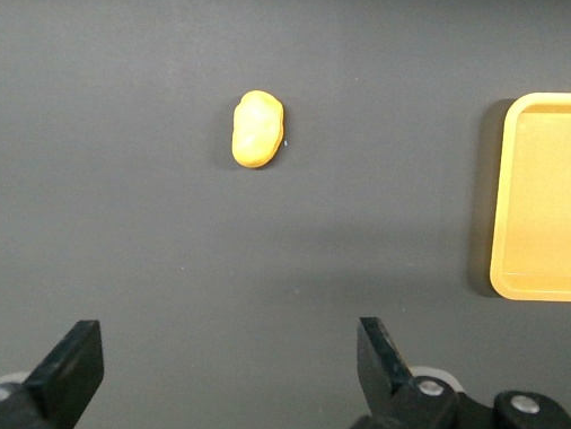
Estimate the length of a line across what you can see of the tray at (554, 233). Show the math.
Actual size: about 26.2 cm
Opposite edges: (553, 299), (556, 94)
Apparent size = sqrt((556 - 553)^2 + (299 - 94)^2) = 205 px
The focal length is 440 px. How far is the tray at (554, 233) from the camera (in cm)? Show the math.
Depth = focal length * actual size / apparent size = 440 * 26.2 / 205 = 56.2 cm
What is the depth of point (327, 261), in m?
0.591
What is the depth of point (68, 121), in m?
0.578
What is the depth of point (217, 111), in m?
0.569
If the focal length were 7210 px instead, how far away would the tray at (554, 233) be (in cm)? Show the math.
Depth = focal length * actual size / apparent size = 7210 * 26.2 / 205 = 921.5 cm
